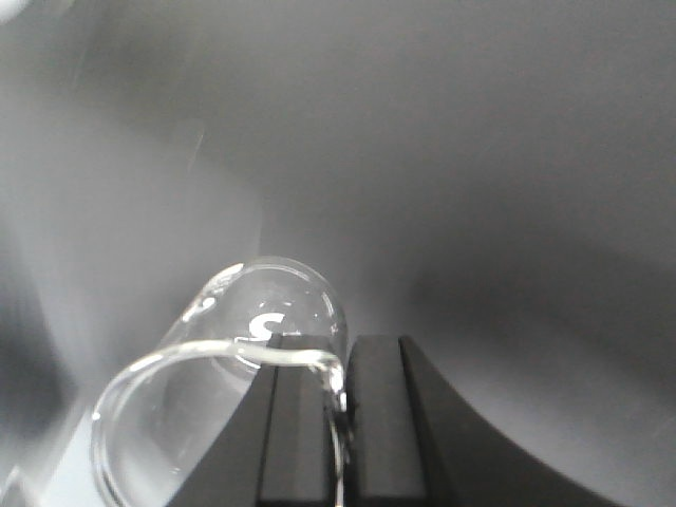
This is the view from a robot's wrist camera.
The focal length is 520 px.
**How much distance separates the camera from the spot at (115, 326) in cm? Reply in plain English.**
The spot at (115, 326) sits about 28.7cm away.

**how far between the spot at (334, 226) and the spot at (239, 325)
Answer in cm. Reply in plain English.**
Around 6.6cm, point to point.

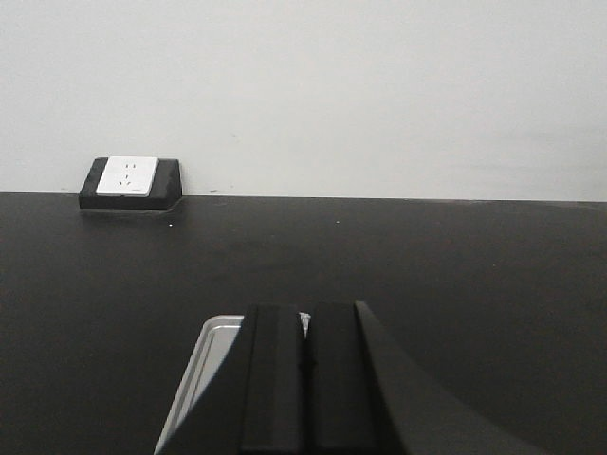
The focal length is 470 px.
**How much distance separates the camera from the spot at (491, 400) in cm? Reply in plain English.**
The spot at (491, 400) sits about 37.5cm away.

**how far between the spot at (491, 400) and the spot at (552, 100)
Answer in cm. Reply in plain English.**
Around 59.7cm, point to point.

